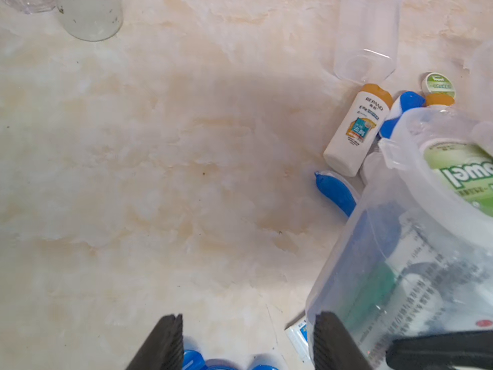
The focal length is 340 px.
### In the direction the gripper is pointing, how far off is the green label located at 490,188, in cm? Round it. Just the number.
3

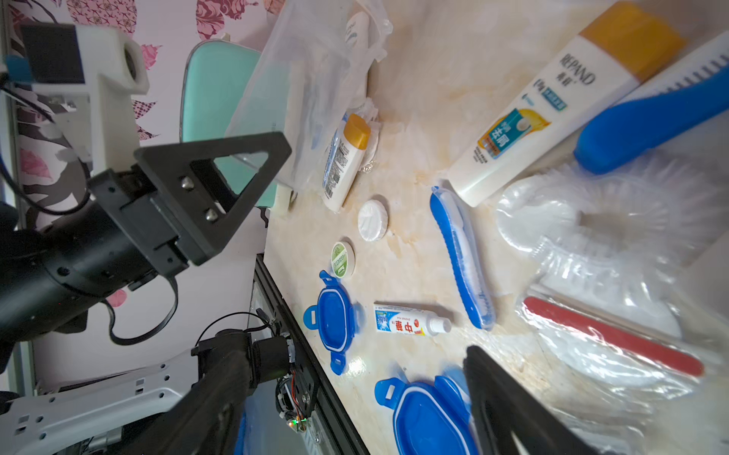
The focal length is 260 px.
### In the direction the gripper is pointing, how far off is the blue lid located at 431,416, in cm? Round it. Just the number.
7

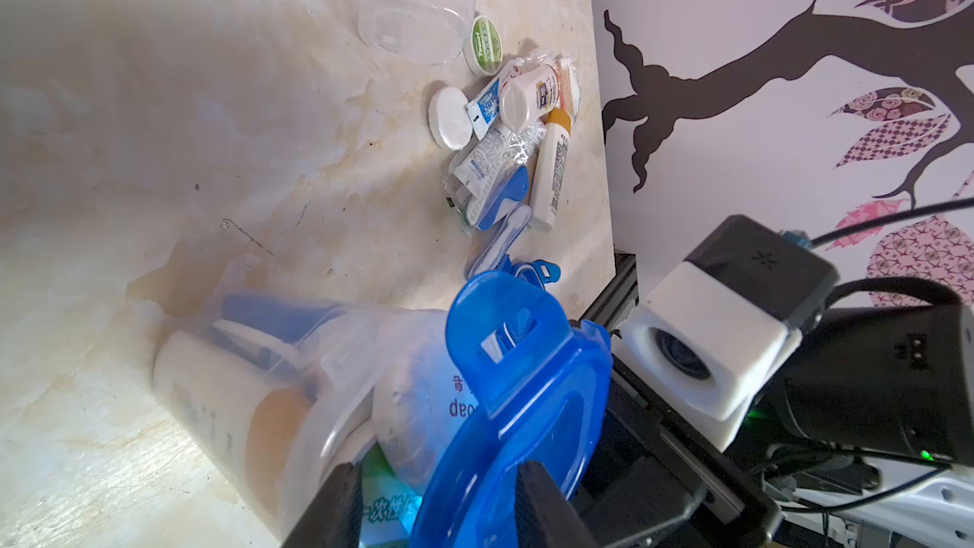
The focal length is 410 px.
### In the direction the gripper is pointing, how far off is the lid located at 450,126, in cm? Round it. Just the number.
26

